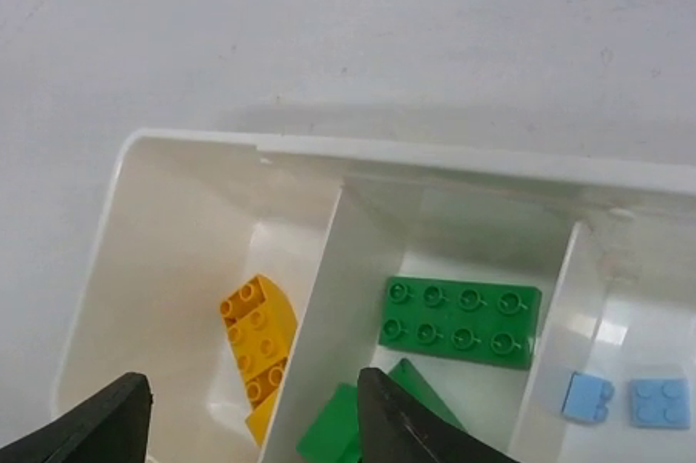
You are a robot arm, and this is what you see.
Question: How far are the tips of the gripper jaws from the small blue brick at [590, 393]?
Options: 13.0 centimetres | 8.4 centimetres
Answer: 13.0 centimetres

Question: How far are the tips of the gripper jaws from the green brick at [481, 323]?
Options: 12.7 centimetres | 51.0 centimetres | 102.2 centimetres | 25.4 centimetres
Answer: 12.7 centimetres

